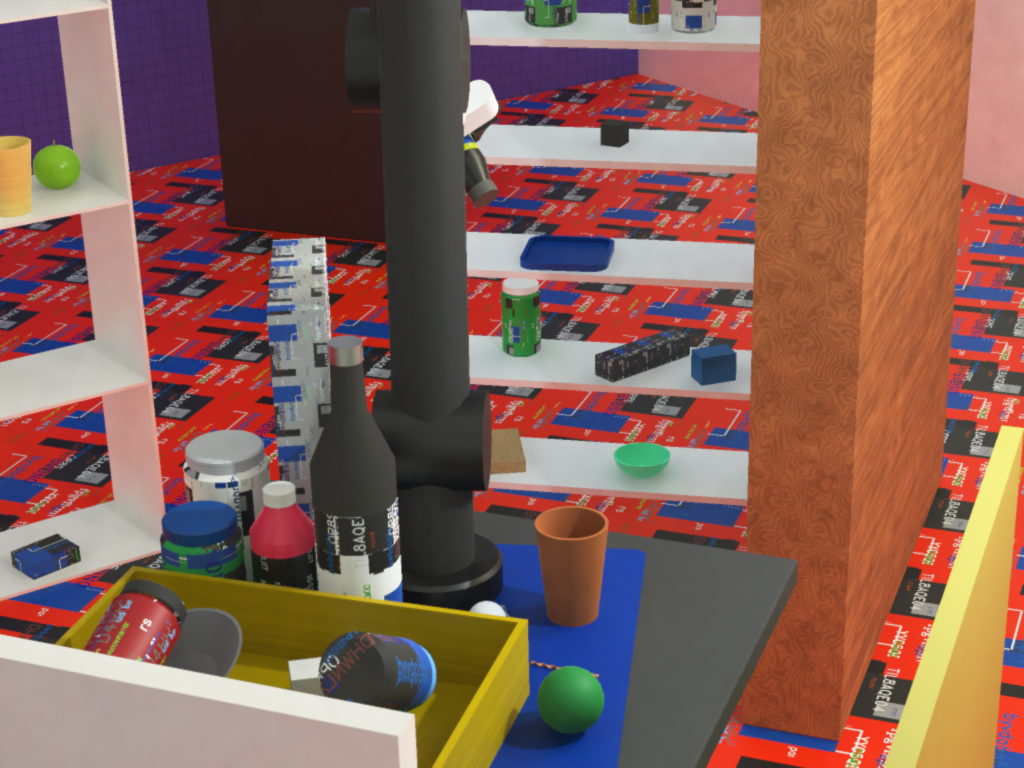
The spot at pixel [752, 454] and the ball near [570, 699]: which one is nearer to the camera? The ball near [570, 699] is nearer.
Distance of the bottle near [354, 489] from the lens? That's 1.68 m.
What is the depth value of the cup near [572, 562]? The cup near [572, 562] sits about 1.77 m away.
Kindly provide the distance between the jar near [377, 671] and the cup near [572, 562]. Roughly 0.29 m.
the depth at the jar near [377, 671]? 1.54 m or so.
